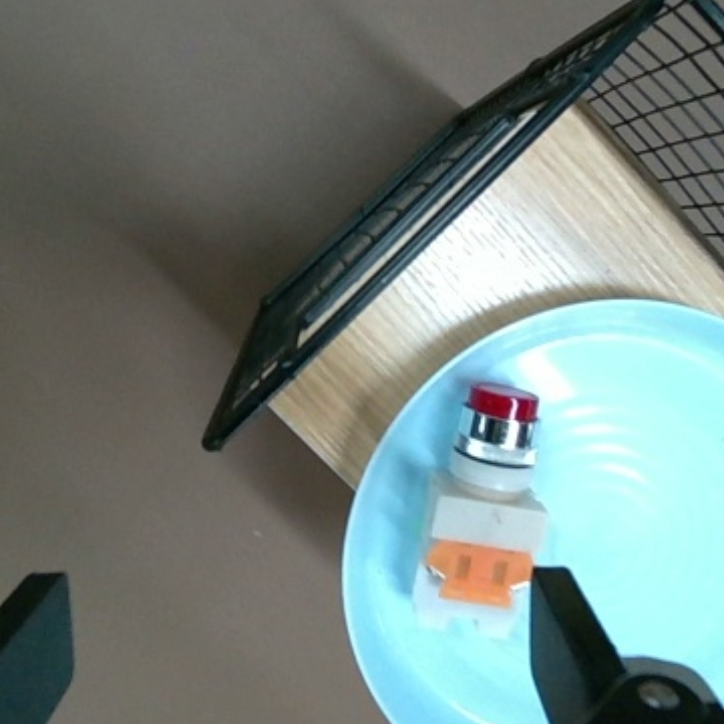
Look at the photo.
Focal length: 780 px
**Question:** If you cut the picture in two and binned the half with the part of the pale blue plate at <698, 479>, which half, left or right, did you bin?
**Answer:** Right

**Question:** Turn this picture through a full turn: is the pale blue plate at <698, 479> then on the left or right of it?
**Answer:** Right

